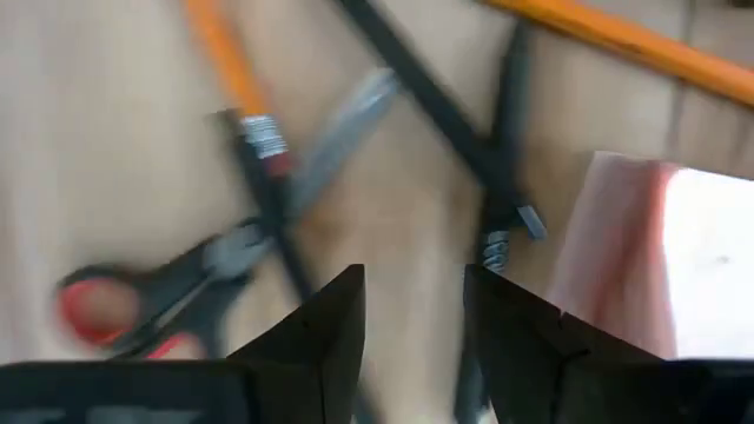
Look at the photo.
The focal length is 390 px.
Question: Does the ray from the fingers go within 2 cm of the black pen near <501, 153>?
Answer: no

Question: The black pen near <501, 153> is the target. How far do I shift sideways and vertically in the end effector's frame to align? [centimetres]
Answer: right 2.6 cm, then up 3.1 cm

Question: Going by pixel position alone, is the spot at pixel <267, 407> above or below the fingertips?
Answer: below

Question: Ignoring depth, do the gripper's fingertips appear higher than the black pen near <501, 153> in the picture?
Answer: no

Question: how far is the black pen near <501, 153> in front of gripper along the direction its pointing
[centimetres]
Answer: 2.5 cm

